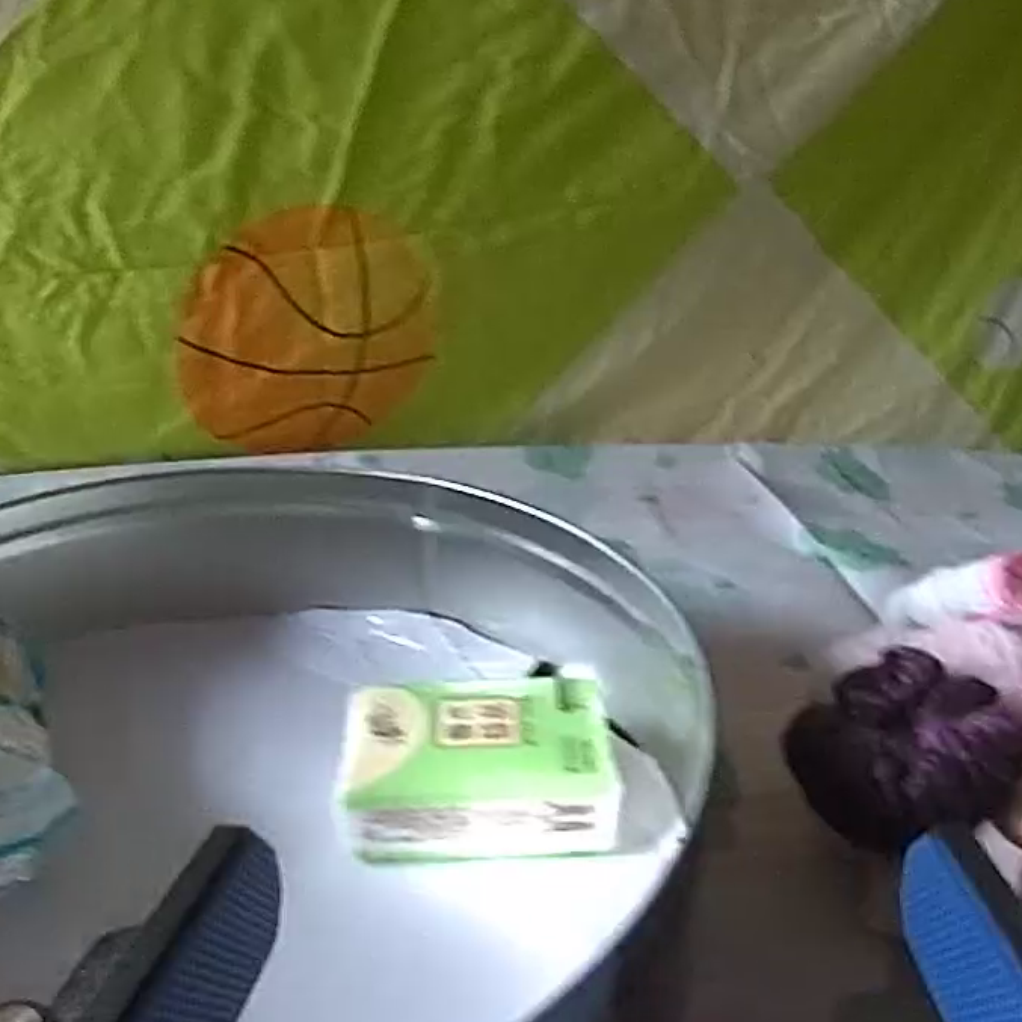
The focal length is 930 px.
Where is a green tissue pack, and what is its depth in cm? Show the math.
Location: (486, 776)
Endpoints: (342, 774), (619, 759)
Apparent span = sqrt((619 - 342)^2 + (774 - 759)^2) = 277 px
Real span: about 6.8 cm
Depth = focal length * real span / apparent span = 930 * 6.8 / 277 = 22.8 cm
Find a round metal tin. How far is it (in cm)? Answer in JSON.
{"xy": [554, 1010], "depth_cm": 11.7}
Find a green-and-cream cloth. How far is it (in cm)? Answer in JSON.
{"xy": [313, 59], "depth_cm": 39.8}
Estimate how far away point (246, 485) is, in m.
0.312
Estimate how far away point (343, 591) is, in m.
0.327
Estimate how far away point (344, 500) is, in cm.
31.3
